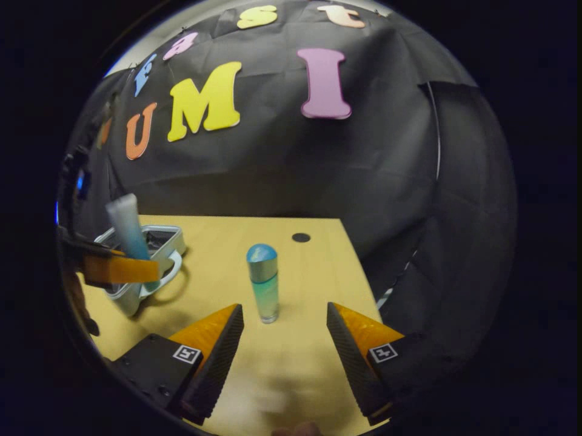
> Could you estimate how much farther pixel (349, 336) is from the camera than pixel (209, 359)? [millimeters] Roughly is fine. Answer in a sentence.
Measured from the camera, pixel (349, 336) sits behind pixel (209, 359) by 25 mm.
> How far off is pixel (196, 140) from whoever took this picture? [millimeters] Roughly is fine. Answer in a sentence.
In this image, the depth of pixel (196, 140) is roughly 648 mm.
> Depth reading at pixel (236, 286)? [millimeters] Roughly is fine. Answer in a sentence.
The distance from the camera to pixel (236, 286) is 407 mm.
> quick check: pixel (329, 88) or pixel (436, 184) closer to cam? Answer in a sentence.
Of pixel (329, 88) and pixel (436, 184), the camera is closer to pixel (329, 88).
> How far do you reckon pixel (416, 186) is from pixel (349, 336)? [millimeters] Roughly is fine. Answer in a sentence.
The distance from pixel (416, 186) to pixel (349, 336) is 805 mm.
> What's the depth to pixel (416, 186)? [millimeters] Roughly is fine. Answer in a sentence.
The distance from the camera to pixel (416, 186) is 692 mm.
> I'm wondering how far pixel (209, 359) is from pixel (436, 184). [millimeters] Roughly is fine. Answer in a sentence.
The distance of pixel (436, 184) from pixel (209, 359) is about 950 mm.
